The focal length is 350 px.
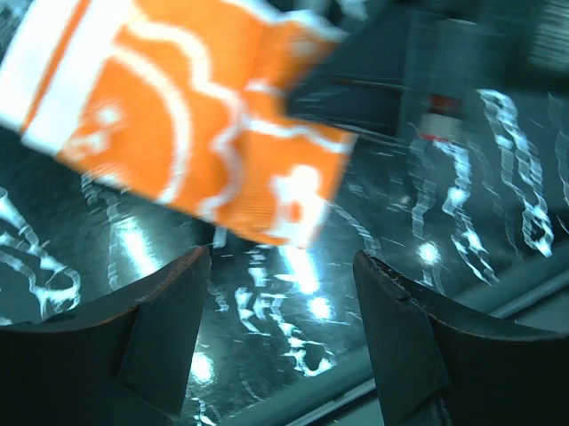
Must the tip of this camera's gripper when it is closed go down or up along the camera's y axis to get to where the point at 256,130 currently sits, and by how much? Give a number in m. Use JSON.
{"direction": "up", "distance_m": 0.069}

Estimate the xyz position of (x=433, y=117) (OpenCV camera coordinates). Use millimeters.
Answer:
(61, -41, 143)

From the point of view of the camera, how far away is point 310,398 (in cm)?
25.8

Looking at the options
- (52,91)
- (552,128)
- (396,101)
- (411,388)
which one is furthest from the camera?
(552,128)

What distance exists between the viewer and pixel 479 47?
126 millimetres

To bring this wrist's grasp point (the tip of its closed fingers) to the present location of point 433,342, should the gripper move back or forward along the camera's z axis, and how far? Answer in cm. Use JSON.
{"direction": "back", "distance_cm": 7.5}

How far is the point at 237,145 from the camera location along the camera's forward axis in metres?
0.209

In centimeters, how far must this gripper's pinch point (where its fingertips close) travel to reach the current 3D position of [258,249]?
9.1

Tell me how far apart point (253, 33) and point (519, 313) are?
0.300m

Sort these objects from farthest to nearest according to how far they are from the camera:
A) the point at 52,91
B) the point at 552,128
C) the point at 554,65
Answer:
the point at 552,128 > the point at 52,91 > the point at 554,65

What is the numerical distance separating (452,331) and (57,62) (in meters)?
0.222

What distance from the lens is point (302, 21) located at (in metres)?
0.191

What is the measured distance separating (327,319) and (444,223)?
116mm

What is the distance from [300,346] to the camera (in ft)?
0.827

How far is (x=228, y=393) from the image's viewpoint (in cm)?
24.5

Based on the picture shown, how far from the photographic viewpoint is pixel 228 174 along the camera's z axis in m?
0.210

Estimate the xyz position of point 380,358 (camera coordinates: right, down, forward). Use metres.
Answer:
(0.031, 0.047, 0.112)

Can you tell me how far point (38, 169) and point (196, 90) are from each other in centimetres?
10.7

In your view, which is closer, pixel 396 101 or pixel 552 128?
pixel 396 101

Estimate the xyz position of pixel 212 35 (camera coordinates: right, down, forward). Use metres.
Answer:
(-0.043, -0.106, 0.201)

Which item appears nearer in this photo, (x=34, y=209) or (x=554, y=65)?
(x=554, y=65)

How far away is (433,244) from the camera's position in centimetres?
26.5

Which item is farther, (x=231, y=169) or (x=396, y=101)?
(x=231, y=169)

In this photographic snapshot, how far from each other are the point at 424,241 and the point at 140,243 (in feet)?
0.668

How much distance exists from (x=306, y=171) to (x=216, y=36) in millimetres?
95

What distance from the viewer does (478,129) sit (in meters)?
0.262

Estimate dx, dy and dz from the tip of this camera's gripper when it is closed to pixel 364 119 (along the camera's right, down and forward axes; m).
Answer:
(0.040, -0.067, 0.019)
